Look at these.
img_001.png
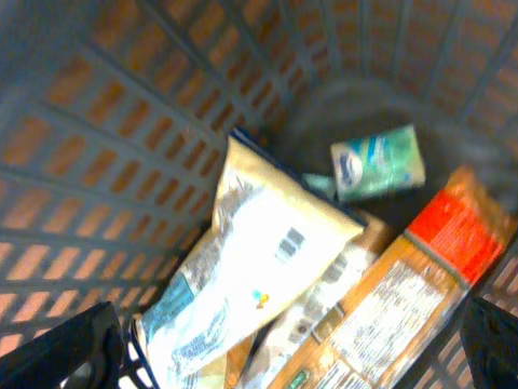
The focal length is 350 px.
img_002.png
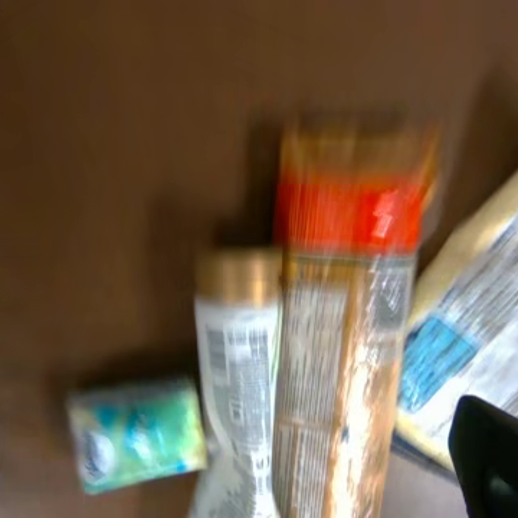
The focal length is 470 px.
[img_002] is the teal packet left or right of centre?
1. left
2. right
1.
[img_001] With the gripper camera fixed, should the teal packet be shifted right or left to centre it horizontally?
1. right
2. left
2.
